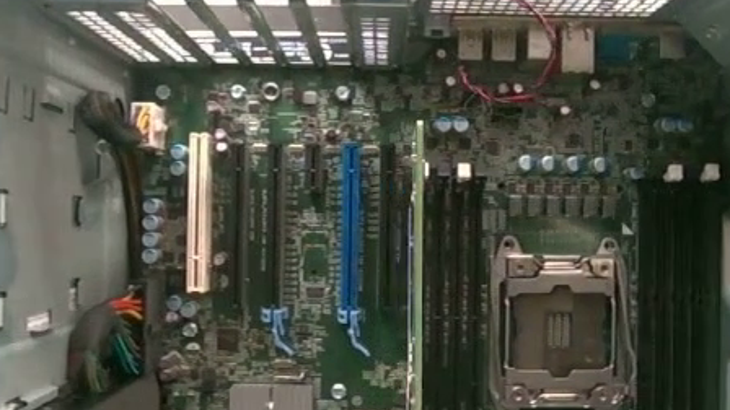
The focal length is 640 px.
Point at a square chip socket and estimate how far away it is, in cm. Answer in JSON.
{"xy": [558, 319], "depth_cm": 35.3}
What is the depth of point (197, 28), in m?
0.29
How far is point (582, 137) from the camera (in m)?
0.36
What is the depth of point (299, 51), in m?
0.32
